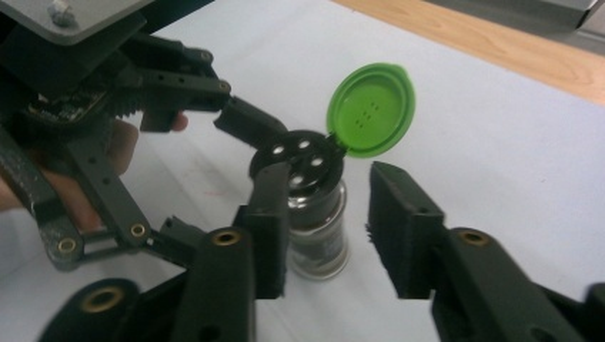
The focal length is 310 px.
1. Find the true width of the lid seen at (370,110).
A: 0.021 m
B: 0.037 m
B: 0.037 m
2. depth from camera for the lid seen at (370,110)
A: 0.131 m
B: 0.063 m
A: 0.131 m
